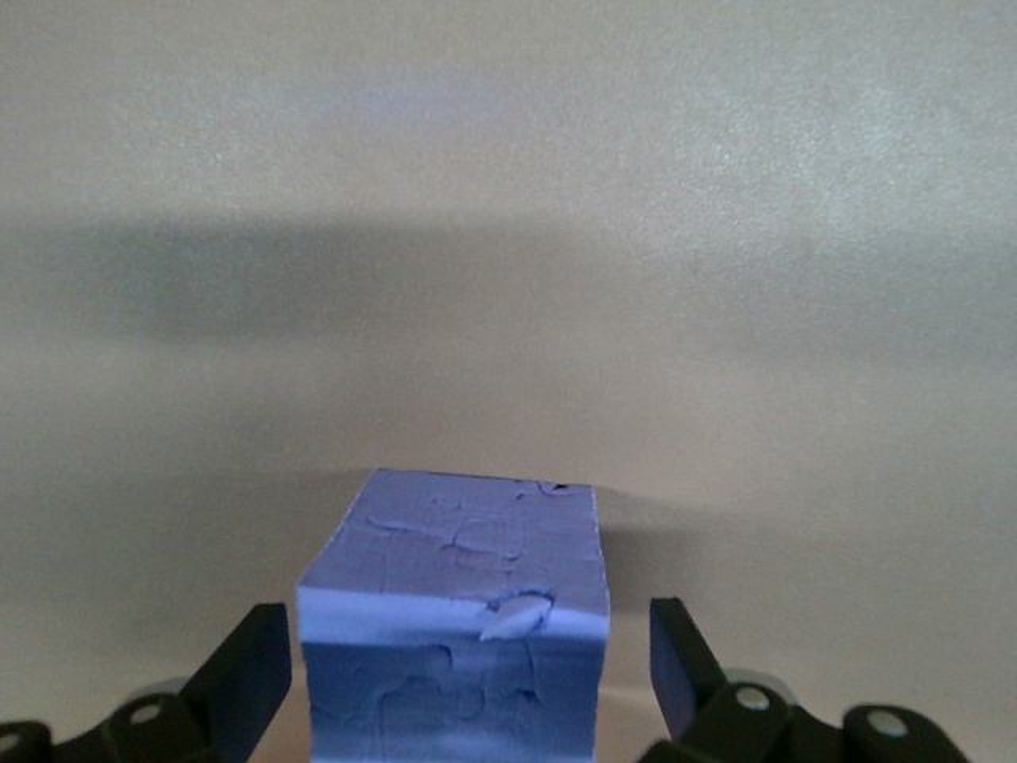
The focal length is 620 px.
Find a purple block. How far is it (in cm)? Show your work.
Position in the image: (453, 600)
Endpoints: (299, 616), (607, 616)
Apparent size = 607 - 299 = 308 px
Physical size ≈ 5.9 cm
Distance from the camera = focal length * physical size / apparent size = 620 * 5.9 / 308 = 11.9 cm
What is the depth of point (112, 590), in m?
0.188
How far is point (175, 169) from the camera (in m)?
0.154
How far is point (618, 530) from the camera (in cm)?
17.5
